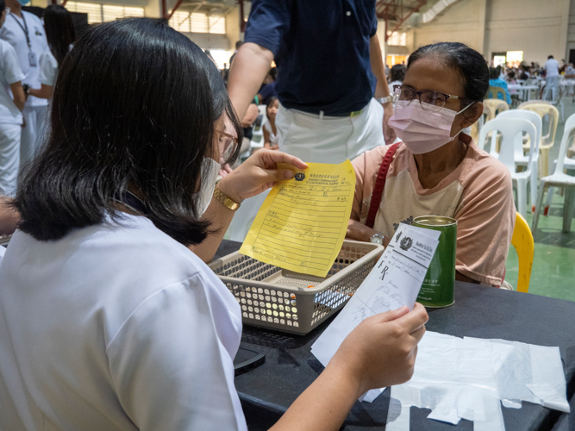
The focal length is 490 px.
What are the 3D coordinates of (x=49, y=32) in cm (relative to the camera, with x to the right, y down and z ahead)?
(-163, -126, 337)

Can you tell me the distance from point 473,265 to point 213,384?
959mm

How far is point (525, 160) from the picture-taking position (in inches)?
166

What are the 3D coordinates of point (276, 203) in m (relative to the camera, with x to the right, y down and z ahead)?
(-0.02, -0.02, 1.04)

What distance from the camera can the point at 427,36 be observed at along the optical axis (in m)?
20.9

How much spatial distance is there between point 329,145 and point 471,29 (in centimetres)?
2157

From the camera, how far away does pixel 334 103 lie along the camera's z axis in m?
2.03

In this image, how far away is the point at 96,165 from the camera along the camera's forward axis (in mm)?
567

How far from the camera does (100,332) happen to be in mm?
482

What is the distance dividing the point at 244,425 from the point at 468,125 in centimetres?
124

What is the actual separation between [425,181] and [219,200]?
659mm

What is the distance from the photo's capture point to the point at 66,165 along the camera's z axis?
0.57 meters

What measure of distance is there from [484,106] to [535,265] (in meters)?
1.93

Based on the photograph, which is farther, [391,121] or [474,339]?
[391,121]

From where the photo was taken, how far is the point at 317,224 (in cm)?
96

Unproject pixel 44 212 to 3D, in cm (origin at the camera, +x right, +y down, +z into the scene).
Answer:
(-27, 0, 54)

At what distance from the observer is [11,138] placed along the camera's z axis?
3.45 meters

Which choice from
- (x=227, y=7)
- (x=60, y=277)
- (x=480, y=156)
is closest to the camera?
(x=60, y=277)

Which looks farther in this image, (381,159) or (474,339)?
(381,159)

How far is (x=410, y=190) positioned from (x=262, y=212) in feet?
1.99

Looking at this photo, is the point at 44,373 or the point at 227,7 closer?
the point at 44,373

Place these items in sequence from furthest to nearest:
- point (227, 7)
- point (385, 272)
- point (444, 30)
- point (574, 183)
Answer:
point (444, 30) > point (227, 7) > point (574, 183) > point (385, 272)

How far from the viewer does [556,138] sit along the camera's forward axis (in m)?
8.26
